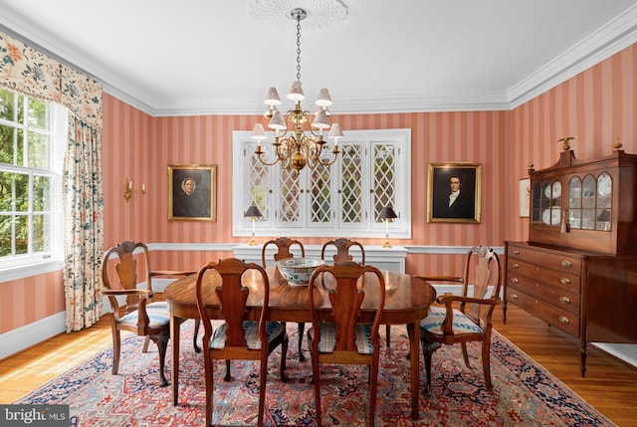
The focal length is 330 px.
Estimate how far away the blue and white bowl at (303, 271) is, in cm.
251.4
